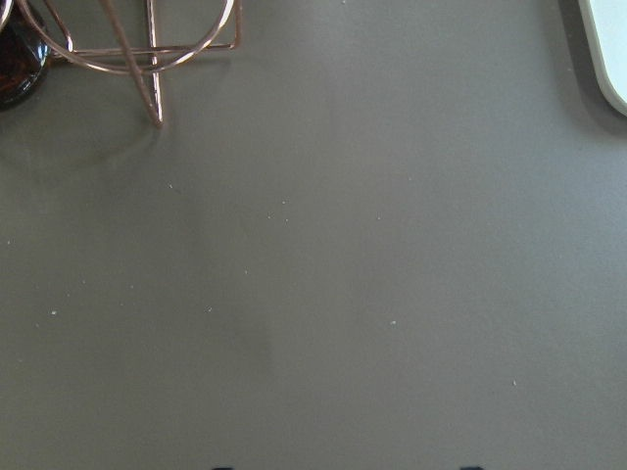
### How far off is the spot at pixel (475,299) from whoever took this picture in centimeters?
approx. 25.5 cm

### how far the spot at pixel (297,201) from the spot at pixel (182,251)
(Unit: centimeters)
approx. 6.6 cm

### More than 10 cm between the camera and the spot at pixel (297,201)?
yes

